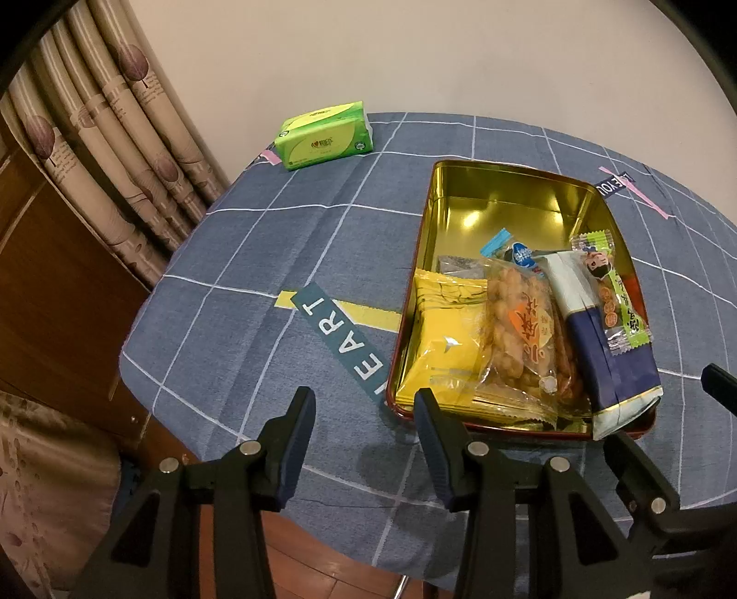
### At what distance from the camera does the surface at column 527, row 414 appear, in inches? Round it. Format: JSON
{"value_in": 5}

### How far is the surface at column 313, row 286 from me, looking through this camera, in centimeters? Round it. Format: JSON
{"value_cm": 25}

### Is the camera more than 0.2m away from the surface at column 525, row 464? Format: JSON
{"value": false}

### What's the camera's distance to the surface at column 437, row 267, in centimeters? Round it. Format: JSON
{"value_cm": 21}

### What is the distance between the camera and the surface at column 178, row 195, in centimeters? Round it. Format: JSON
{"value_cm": 63}

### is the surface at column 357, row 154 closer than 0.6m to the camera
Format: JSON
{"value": true}

